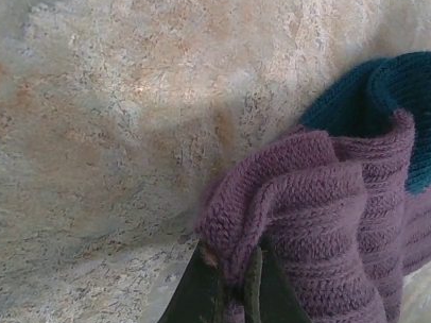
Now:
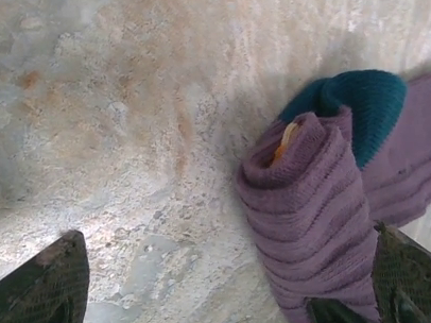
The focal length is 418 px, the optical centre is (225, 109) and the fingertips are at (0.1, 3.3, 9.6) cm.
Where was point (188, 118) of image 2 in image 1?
[229, 117]
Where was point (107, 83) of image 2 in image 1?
[110, 75]
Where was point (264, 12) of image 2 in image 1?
out of view
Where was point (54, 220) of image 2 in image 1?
[41, 256]
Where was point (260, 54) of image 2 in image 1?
[338, 25]
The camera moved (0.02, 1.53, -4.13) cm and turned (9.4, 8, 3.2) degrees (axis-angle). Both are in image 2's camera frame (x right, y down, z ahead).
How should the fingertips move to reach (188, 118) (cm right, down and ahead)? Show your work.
In image 1: (229, 117)
Lens distortion: small
Without the rotation = (229, 117) rotated by (-9.4, -8, -3.2) degrees = (172, 188)
Disparity in y = 188 - 118 = 70 px
Pixels from centre = 188 - 109 = 79 px
Depth = (focal length * move down - pixels from centre * move ahead) / disparity = (418 * 1.53 - 79 * (-4.13)) / 70 = (639.54 - (-326.27)) / 70 = 965.81 / 70 = 13.8 cm
Right of the camera = (x - centre x) * depth / focal length = (188 - 225) * 13.8 / 418 = -1.2 cm
Down from the camera = (y - centre y) * depth / focal length = (118 - 109) * 13.8 / 418 = 0.3 cm
From the fingertips = (right, down, depth) - fingertips = (-1.2, 0.3, 13.8) - (0.1, 3.3, 9.6) = (-1.3, -3.0, 4.2) cm
Between the fingers? no
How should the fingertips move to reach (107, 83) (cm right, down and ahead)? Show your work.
In image 1: (110, 75)
Lens distortion: small
Without the rotation = (110, 75) rotated by (-9.4, -8, -3.2) degrees = (44, 152)
Disparity in y = 152 - 83 = 69 px
Pixels from centre = 152 - 109 = 43 px
Depth = (focal length * move down - pixels from centre * move ahead) / disparity = (418 * 1.53 - 43 * (-4.13)) / 69 = (639.54 - (-177.59)) / 69 = 817.13 / 69 = 11.8 cm
Right of the camera = (x - centre x) * depth / focal length = (107 - 225) * 11.8 / 418 = -3.3 cm
Down from the camera = (y - centre y) * depth / focal length = (83 - 109) * 11.8 / 418 = -0.7 cm
From the fingertips = (right, down, depth) - fingertips = (-3.3, -0.7, 11.8) - (0.1, 3.3, 9.6) = (-3.4, -4.0, 2.2) cm
Between the fingers? no
